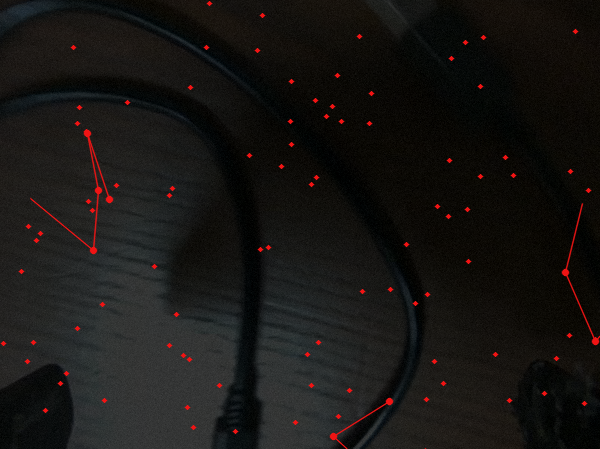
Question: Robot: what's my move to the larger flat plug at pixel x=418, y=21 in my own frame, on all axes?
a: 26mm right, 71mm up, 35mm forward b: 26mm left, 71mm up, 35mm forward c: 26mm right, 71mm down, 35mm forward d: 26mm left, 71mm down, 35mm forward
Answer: a

